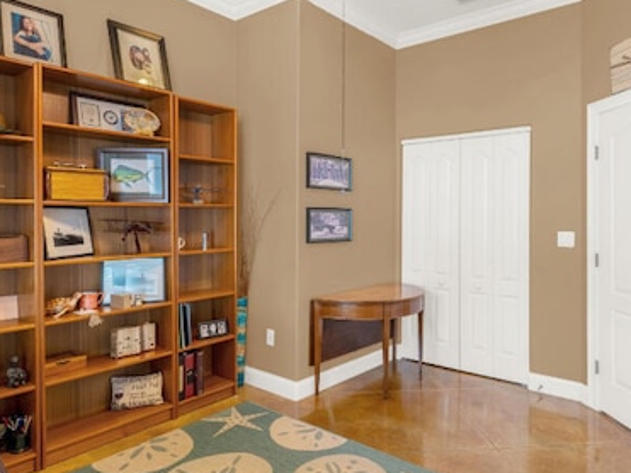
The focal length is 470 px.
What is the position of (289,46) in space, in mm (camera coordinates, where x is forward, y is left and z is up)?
(3465, 179, 1421)

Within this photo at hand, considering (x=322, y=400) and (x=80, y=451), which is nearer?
(x=80, y=451)

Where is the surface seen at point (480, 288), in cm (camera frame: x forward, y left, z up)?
(390, -141, -43)

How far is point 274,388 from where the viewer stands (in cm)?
364

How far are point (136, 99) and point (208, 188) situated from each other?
79 centimetres

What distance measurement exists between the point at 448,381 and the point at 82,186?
303cm

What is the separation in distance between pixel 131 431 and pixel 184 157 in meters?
1.75

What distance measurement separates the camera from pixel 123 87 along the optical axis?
2939 mm

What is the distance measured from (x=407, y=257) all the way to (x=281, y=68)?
2.04 metres

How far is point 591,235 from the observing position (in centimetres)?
319

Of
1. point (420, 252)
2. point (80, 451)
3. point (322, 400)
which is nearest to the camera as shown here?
point (80, 451)

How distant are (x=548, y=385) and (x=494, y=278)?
898 mm

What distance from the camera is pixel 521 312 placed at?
12.0ft

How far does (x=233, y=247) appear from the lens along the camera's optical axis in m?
3.49

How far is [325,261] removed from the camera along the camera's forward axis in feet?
12.2

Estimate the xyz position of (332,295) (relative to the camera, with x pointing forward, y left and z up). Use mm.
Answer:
(3720, -148, -456)

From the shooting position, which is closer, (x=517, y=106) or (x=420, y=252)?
(x=517, y=106)

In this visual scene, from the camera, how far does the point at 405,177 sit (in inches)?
171

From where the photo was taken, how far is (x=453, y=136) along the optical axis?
3990 mm

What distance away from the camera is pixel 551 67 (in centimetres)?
342

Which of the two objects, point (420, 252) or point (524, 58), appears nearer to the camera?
point (524, 58)

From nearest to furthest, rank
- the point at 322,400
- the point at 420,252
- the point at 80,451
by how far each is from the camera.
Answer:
the point at 80,451 → the point at 322,400 → the point at 420,252

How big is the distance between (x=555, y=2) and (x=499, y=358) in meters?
2.81
